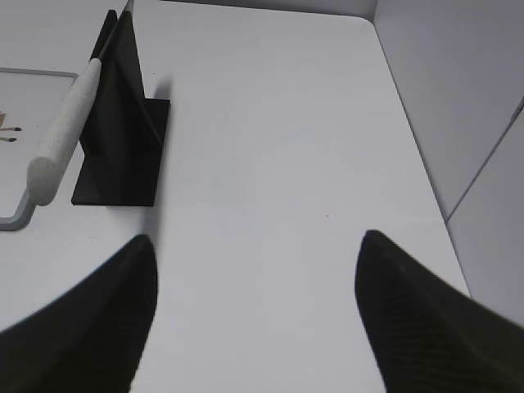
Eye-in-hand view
Prompt: Quick one: lateral offset from the jaws to the black stand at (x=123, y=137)? Round it.
Response: 13 cm to the left.

Prompt: gripper pushed 40 cm where it points... still short of the black stand?
Response: Nope.

